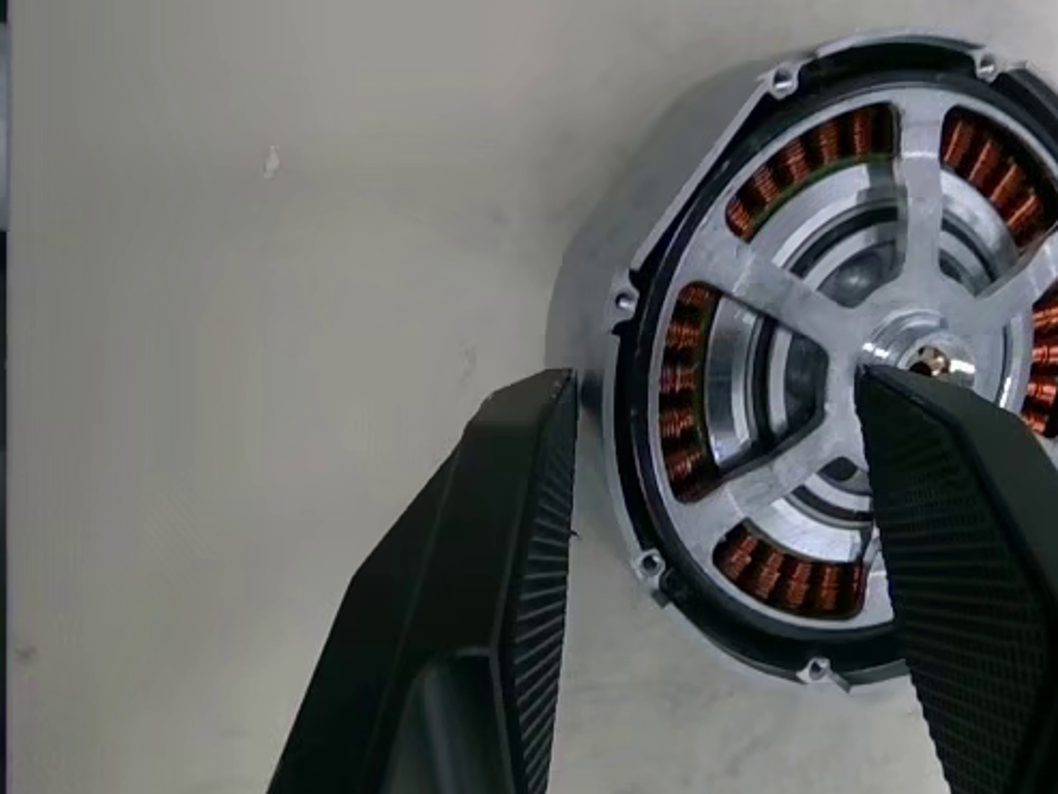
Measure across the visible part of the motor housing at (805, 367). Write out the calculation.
Physical size ≈ 8.1 cm
Opposite edges: (631, 559), (1056, 93)
Size in the image = sqrt((1056 - 631)^2 + (559 - 93)^2) = 631 px
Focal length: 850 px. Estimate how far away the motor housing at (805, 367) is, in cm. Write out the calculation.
Depth = focal length * physical size / size in the image = 850 * 8.1 / 631 = 10.9 cm
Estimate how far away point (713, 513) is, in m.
0.104
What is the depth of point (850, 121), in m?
0.105
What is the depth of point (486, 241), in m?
0.127
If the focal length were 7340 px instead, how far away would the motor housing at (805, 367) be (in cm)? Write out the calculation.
Depth = focal length * physical size / size in the image = 7340 * 8.1 / 631 = 94.2 cm
